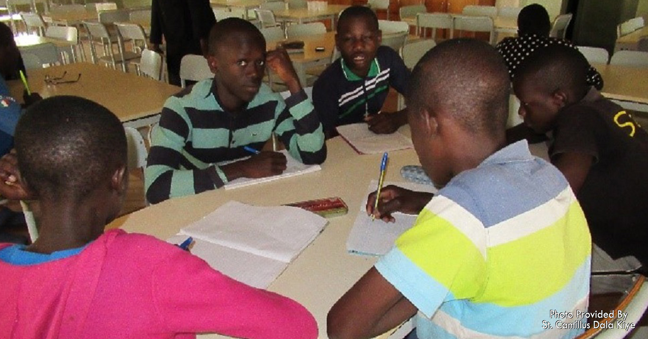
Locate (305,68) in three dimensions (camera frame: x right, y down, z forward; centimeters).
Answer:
(-14, -77, 391)

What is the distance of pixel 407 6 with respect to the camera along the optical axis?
668cm

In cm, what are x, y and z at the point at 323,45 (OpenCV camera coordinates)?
(0, -102, 425)

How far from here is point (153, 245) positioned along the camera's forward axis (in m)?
0.84

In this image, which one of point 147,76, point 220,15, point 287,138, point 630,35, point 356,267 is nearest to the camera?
point 356,267

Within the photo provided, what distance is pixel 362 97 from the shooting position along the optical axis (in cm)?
251

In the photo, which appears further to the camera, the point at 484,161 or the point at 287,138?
the point at 287,138

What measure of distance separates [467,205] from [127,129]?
4.67 ft

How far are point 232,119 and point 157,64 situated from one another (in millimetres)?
1662

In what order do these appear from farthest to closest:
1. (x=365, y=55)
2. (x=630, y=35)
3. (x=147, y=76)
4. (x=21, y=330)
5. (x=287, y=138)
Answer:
(x=630, y=35) → (x=147, y=76) → (x=365, y=55) → (x=287, y=138) → (x=21, y=330)

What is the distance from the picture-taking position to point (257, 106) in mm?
1985

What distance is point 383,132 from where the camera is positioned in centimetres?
211

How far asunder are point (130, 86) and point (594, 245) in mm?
2559

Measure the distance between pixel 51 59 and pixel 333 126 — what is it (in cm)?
276

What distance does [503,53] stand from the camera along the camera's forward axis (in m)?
3.01

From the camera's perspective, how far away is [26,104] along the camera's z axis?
109 inches

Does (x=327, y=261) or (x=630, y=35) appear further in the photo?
(x=630, y=35)

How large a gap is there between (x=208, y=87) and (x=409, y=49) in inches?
74.7

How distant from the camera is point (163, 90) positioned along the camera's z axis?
2.96 metres

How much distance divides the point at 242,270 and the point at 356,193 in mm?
525

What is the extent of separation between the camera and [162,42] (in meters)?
4.73

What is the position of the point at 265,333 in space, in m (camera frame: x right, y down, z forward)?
(-0.11, 0.30, 0.93)

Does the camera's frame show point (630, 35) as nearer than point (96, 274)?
No
